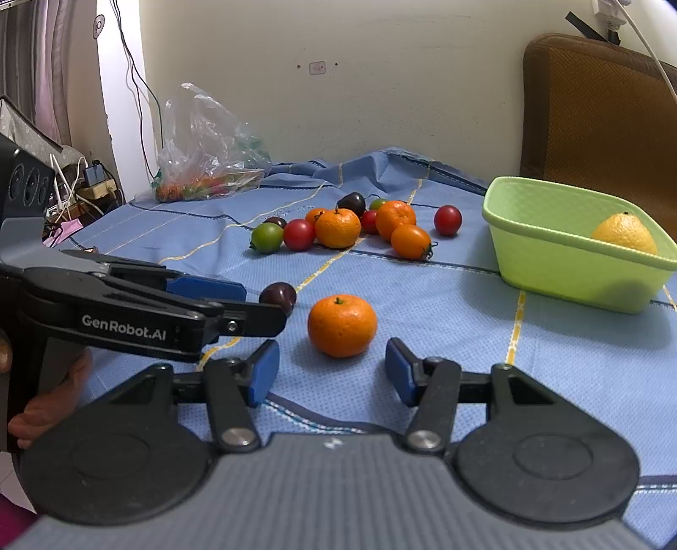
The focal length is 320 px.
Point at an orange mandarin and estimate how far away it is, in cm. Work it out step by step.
Pixel: (342, 325)
Edge pixels: (307, 326), (377, 326)
Size in the image = 377 - 307 = 70 px
Real size ≈ 3.6 cm
Distance from the camera = focal length · real size / size in the image = 320 · 3.6 / 70 = 16.5 cm
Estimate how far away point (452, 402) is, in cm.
7.0
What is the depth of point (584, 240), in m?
0.14
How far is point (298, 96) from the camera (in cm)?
52.4
